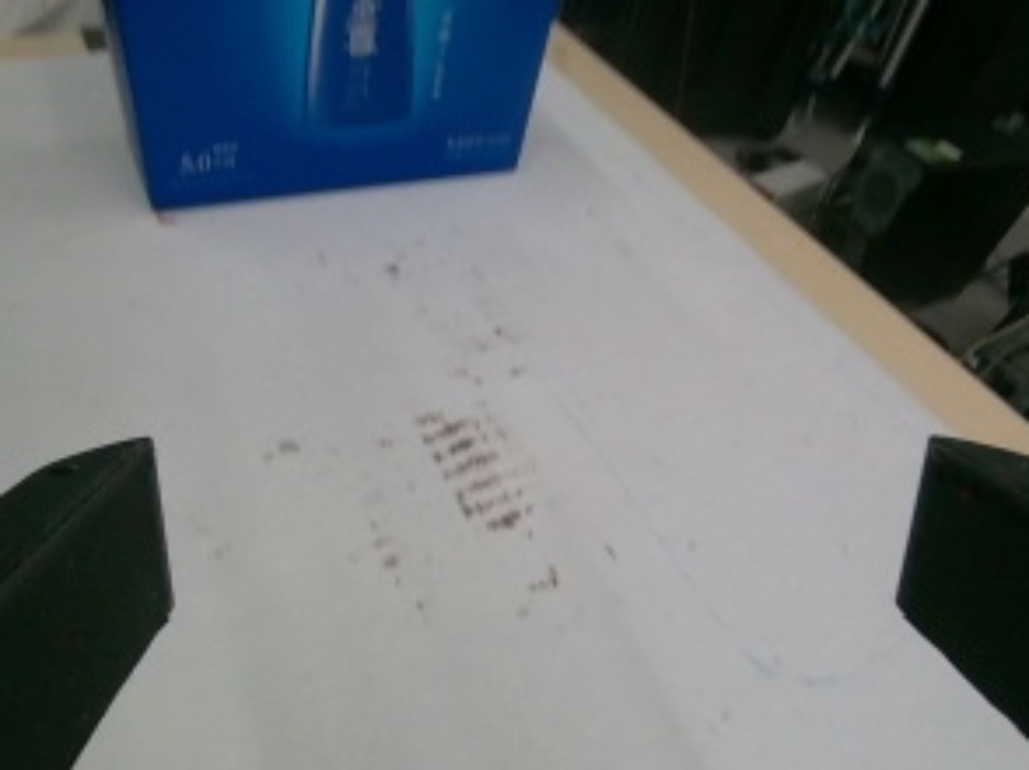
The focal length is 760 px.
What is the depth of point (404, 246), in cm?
45.8
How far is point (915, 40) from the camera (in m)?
2.08
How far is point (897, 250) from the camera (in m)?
1.52
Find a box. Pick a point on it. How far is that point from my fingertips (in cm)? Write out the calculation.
Where the fingertips would meet: at (524, 463), depth ≈ 11.2 cm
Box: at (292, 96), depth ≈ 42.9 cm
Forward = object depth - fingertip depth = 42.9 - 11.2 = 31.7 cm
Right of the fingertips ≈ -10.6 cm
Down from the fingertips ≈ -18.9 cm
Distance = √(forward² + right² + down²) = √(31.7² + (-10.6)² + (-18.9)²) = 38.4 cm
